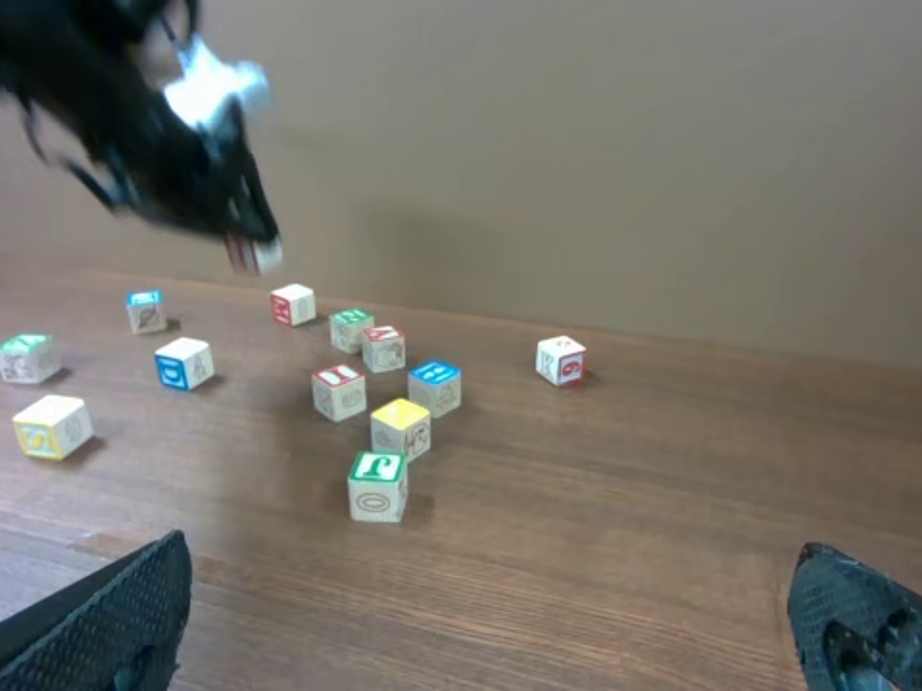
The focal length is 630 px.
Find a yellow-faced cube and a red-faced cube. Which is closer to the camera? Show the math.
Yellow-faced cube: pixel (402, 419), depth ≈ 41.6 cm
Red-faced cube: pixel (559, 352), depth ≈ 51.8 cm
Depths: 41.6 < 51.8
Answer: yellow-faced cube
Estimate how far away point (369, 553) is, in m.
0.343
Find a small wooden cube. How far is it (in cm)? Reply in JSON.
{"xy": [50, 423], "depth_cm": 40.0}
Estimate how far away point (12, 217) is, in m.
0.750
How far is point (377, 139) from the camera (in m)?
0.603
